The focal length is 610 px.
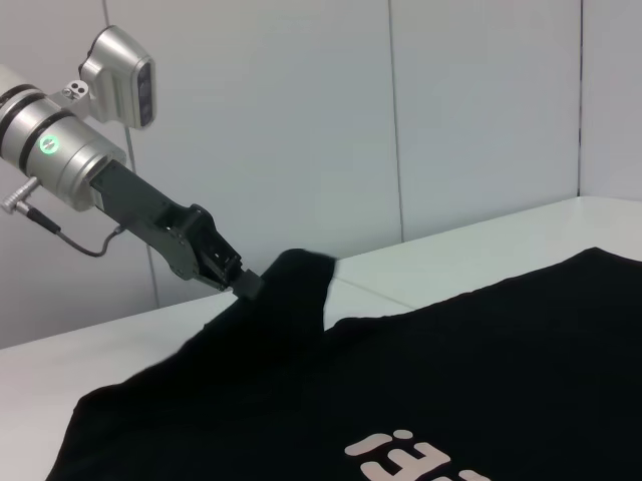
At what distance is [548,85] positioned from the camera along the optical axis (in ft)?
3.519

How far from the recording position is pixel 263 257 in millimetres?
900

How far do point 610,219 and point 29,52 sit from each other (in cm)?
86.3

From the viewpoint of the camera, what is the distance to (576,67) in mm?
1090

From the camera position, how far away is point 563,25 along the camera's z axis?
1.057m

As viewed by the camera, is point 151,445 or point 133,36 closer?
point 151,445

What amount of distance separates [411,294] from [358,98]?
33.9 centimetres

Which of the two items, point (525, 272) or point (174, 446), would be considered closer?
point (174, 446)

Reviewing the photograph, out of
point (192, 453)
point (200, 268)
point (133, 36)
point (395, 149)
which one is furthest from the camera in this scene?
point (395, 149)

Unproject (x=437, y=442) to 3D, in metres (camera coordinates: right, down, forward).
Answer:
(0.077, 0.139, 0.424)

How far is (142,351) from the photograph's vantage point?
0.643 metres

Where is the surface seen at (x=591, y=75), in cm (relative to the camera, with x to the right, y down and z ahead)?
(46.6, -29.4, 108.4)

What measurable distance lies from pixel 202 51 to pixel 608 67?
697mm

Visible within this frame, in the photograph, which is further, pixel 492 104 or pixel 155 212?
pixel 492 104

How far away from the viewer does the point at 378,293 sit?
0.746 meters

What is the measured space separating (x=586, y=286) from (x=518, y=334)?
16.4 centimetres

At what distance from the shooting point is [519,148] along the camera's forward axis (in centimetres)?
107.5

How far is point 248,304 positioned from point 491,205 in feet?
2.114

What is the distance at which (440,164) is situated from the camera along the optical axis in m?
1.009

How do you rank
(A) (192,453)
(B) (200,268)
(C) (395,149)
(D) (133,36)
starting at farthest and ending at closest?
(C) (395,149) > (D) (133,36) > (B) (200,268) > (A) (192,453)

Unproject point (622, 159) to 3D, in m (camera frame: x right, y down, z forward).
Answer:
(0.520, -0.145, 1.082)

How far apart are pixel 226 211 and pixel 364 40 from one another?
32.5 cm

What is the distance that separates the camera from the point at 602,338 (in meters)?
0.562
